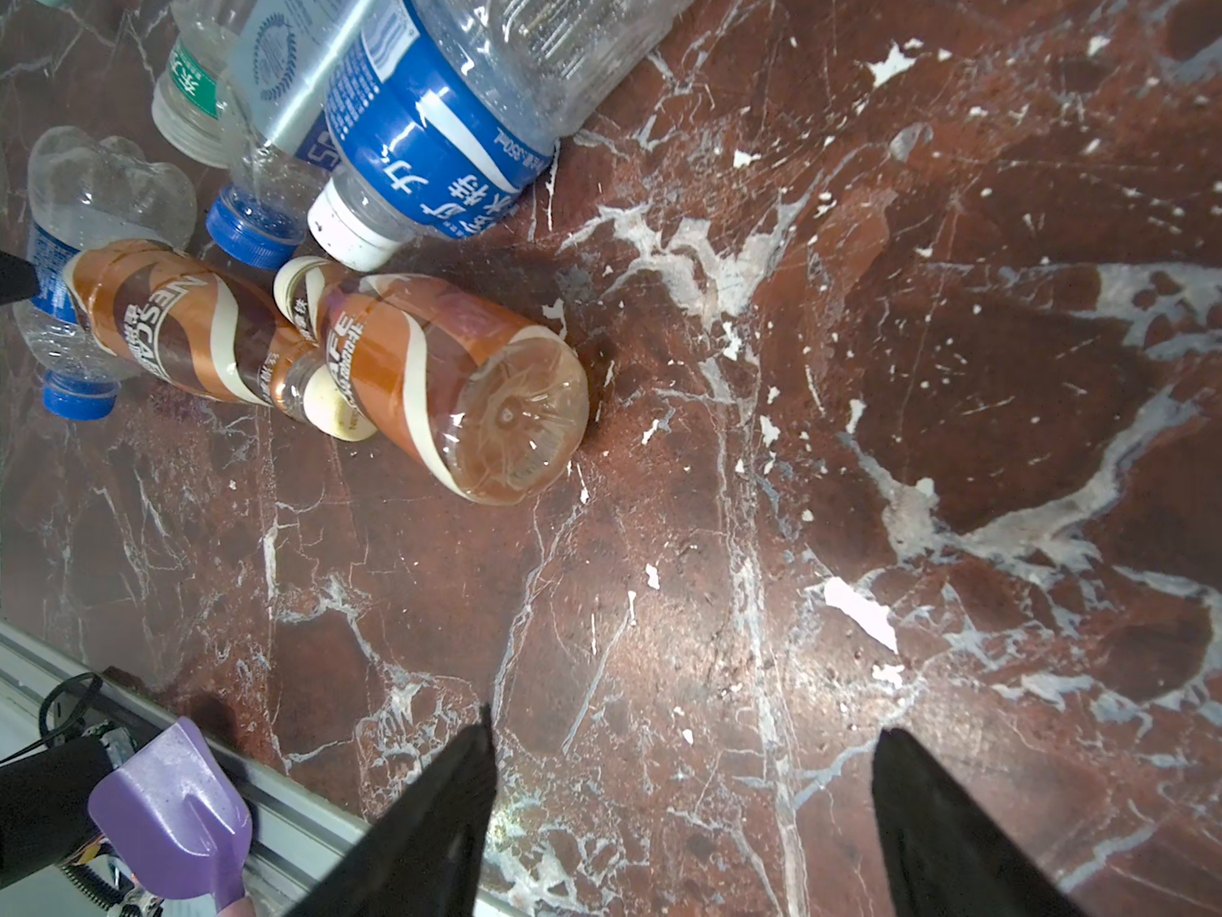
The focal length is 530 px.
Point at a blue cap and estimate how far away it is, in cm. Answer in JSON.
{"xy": [82, 401], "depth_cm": 32.7}
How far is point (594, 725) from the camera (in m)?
0.213
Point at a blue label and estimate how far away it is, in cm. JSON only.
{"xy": [420, 137], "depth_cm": 16.9}
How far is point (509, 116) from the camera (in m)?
0.173
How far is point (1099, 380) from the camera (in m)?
0.143
